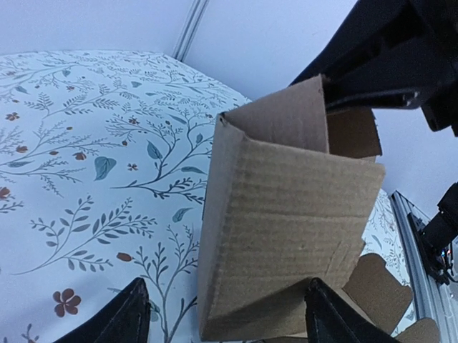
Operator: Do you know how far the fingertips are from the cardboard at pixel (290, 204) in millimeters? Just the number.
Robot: 48
